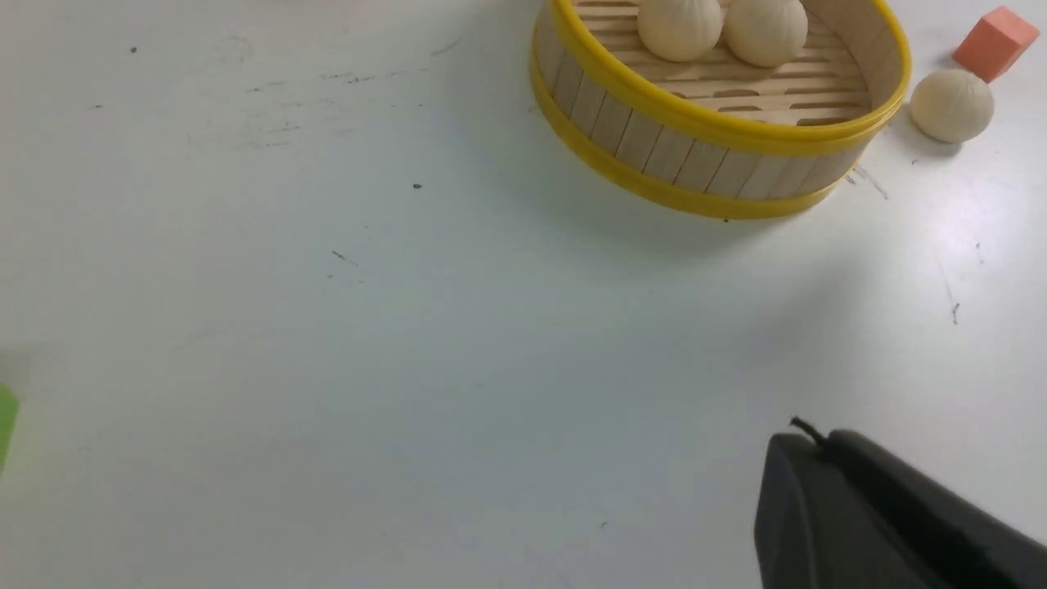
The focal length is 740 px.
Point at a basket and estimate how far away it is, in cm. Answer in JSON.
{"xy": [729, 137], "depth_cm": 37.6}
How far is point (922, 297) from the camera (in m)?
0.425
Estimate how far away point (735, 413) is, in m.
0.355
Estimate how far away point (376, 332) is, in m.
0.342
